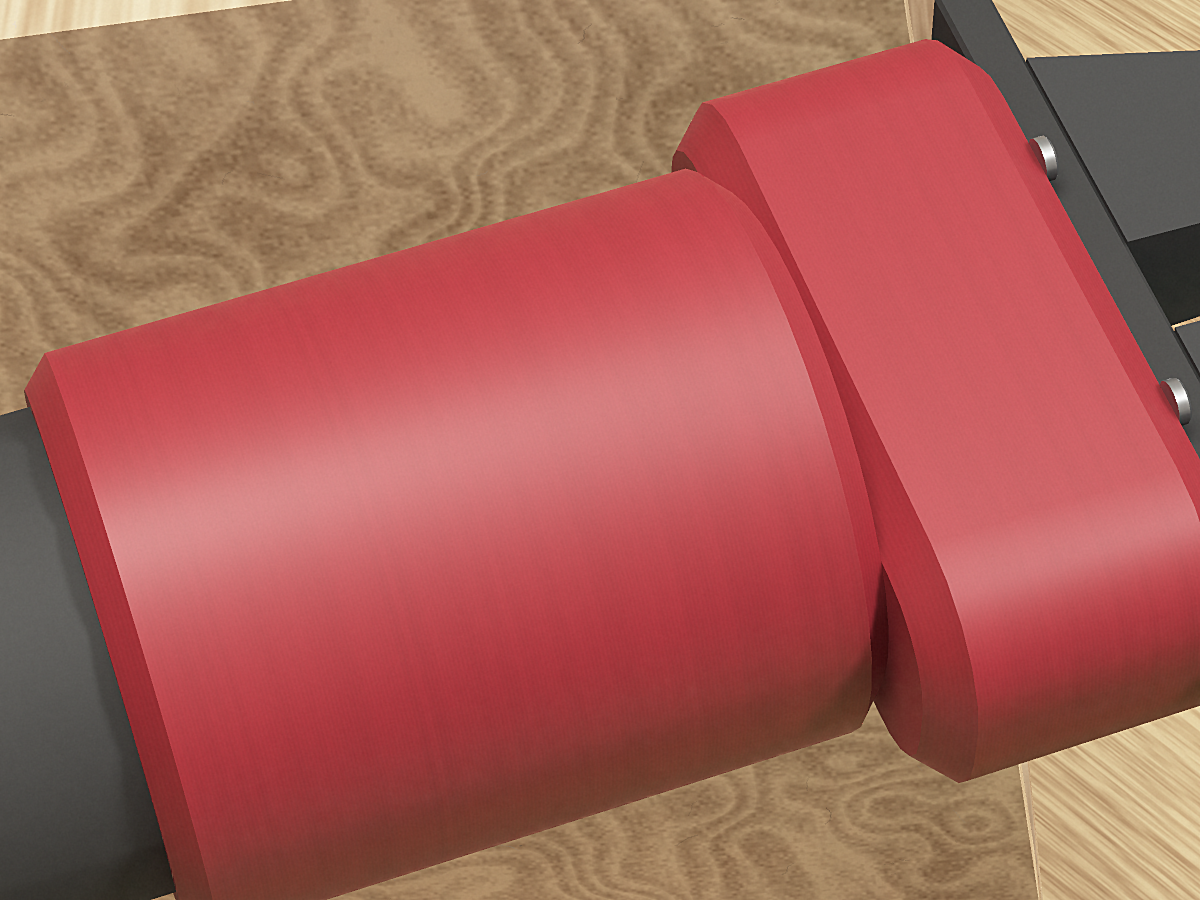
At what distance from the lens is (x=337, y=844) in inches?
13.79

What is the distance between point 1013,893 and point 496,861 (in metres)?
0.09

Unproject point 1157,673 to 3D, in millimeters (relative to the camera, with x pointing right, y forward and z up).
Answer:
(56, 358, -22)

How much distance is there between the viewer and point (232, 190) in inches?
18.39

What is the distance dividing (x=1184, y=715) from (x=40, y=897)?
35.8 cm

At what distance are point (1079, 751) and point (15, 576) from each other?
35.8 centimetres

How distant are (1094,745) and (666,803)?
4.90 inches

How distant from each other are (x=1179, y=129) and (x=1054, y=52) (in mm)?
402

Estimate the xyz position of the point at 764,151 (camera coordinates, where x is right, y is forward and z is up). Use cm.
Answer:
(1.7, 37.9, 3.2)

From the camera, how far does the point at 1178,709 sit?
36.7 centimetres

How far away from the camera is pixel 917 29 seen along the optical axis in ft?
2.57

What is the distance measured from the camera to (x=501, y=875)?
1.930ft

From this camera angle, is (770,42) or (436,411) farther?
(770,42)

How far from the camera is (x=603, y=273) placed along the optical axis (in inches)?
13.95

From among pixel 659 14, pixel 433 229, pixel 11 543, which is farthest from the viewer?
pixel 433 229

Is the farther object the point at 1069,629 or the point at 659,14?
the point at 659,14

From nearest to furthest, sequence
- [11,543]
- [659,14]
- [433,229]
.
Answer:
[11,543]
[659,14]
[433,229]

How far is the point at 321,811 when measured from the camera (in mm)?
346

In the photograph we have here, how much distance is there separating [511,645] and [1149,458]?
67 millimetres

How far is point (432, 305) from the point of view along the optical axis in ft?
1.16

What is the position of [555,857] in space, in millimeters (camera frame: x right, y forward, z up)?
(-7, 584, -67)

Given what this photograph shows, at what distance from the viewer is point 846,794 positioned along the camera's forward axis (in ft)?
1.87
